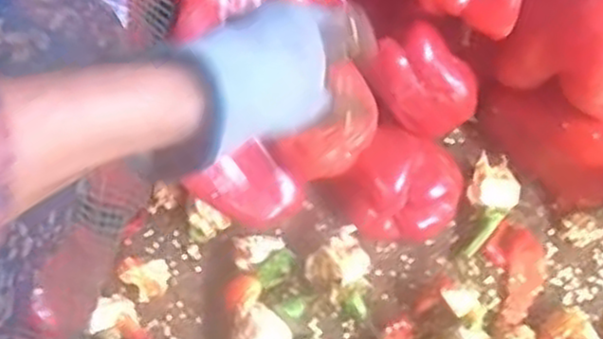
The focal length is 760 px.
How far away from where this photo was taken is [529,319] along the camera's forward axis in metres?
0.558

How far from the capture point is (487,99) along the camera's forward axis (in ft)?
1.864

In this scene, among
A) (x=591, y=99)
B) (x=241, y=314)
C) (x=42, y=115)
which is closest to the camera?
(x=42, y=115)

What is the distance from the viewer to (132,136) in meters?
0.329

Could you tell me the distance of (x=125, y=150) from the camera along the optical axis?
0.332m

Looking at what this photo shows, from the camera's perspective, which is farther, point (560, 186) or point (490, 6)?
point (560, 186)

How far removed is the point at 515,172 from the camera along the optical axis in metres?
0.582

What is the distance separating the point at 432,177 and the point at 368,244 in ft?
0.247

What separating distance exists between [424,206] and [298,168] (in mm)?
105

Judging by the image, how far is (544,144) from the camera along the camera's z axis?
552 millimetres

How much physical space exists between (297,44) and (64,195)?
0.466 ft

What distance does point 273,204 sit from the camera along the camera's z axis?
56.5 centimetres

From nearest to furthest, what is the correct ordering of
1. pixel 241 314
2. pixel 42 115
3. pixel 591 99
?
1. pixel 42 115
2. pixel 591 99
3. pixel 241 314

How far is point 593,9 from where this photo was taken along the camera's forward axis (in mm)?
467

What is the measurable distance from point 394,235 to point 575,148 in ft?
0.476

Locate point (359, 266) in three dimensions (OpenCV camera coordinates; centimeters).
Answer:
(4.2, 7.0, 54.4)

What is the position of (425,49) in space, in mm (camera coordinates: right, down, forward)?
(87, -85, 532)

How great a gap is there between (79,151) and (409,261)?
0.321 m

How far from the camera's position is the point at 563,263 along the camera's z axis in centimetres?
56.8

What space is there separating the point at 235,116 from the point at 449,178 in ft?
0.811

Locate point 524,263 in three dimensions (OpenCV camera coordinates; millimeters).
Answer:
(165, 70, 561)

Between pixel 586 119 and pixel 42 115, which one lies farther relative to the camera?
pixel 586 119

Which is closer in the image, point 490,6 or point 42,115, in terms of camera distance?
point 42,115
